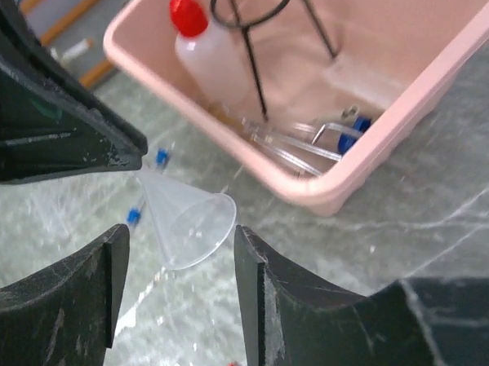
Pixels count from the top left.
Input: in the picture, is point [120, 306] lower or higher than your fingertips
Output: Lower
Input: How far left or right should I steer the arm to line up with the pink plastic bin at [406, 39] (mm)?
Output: Right 201 mm
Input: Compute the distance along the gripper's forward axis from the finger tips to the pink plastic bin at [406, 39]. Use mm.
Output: 235 mm
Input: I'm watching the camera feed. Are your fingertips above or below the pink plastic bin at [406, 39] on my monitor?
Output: Below
